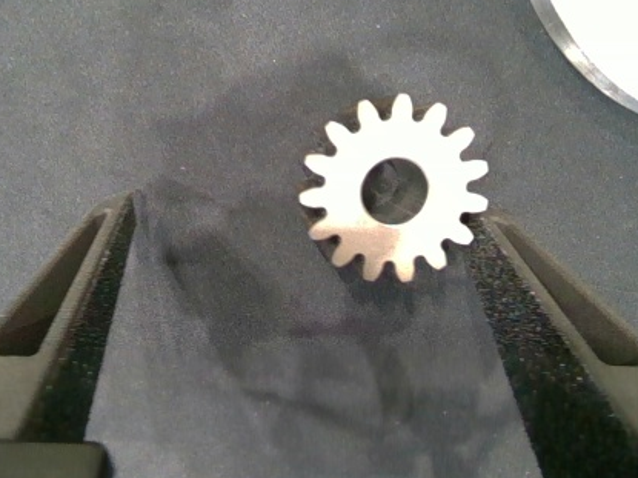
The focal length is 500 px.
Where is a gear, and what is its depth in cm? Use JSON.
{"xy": [400, 137], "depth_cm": 10.9}
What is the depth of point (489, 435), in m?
0.150
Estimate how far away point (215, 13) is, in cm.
12.6
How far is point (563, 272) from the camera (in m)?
0.095
